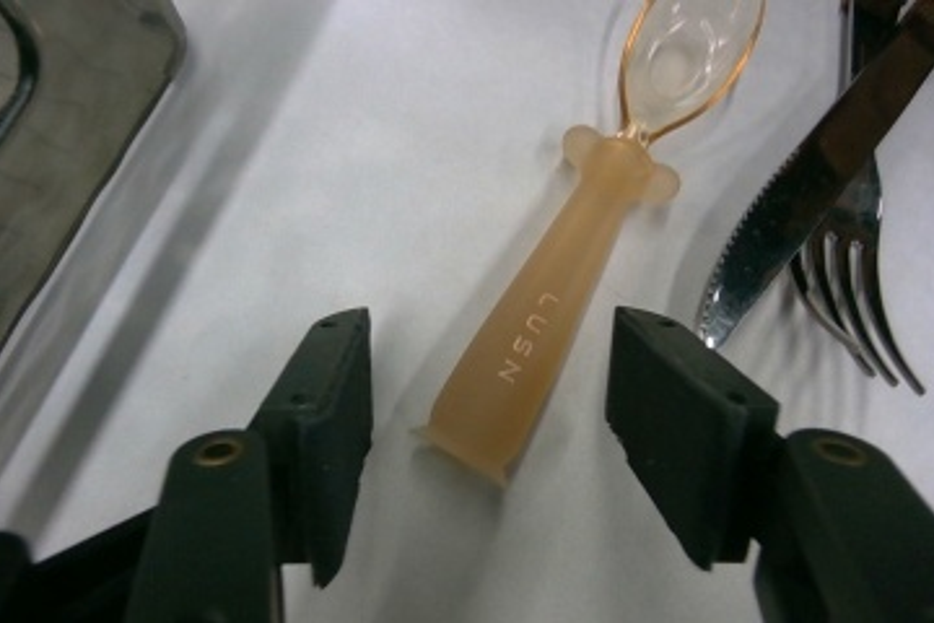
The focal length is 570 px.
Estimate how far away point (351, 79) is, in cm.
13.3
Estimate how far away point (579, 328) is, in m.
0.12
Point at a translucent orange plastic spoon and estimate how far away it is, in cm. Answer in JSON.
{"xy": [691, 37], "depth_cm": 14.4}
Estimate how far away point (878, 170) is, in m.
0.14
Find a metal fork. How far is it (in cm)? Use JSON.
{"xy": [834, 266], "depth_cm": 13.1}
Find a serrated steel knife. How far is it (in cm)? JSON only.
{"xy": [795, 201], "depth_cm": 12.6}
